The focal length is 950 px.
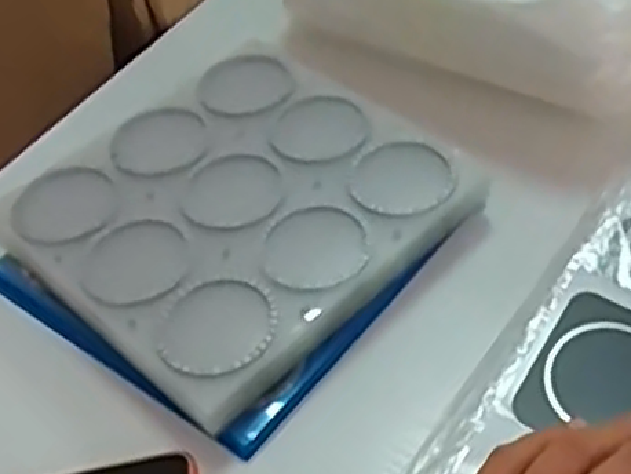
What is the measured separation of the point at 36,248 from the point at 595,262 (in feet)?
0.848

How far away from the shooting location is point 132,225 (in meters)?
0.455

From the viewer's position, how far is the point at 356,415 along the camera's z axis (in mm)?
424

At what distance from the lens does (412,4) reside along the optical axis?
18.99 inches

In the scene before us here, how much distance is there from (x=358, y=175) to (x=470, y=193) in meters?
0.055

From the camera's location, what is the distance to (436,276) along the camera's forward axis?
1.484 ft

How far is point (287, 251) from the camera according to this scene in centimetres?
43.2

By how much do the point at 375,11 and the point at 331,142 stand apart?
0.257ft

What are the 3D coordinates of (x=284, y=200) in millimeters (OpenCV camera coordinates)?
(-14, -17, 455)

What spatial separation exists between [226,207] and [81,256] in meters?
0.069

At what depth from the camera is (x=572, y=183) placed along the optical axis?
488mm

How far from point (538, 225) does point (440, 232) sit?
0.061 meters

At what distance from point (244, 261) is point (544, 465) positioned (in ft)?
0.542

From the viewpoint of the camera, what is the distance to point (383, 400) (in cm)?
42.8

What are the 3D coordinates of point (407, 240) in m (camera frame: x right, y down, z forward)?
(0.042, 0.002, 0.428)

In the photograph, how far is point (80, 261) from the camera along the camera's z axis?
44.6cm

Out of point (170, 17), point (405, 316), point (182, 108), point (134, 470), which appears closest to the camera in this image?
point (134, 470)

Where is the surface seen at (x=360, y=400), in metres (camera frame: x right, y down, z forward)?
(0.020, 0.073, 0.426)

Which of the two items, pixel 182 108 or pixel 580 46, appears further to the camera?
pixel 182 108

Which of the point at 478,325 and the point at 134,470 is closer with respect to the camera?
the point at 134,470

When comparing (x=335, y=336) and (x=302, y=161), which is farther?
(x=302, y=161)

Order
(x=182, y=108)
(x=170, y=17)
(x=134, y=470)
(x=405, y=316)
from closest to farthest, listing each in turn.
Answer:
(x=134, y=470) < (x=405, y=316) < (x=182, y=108) < (x=170, y=17)

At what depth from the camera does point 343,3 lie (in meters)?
0.514
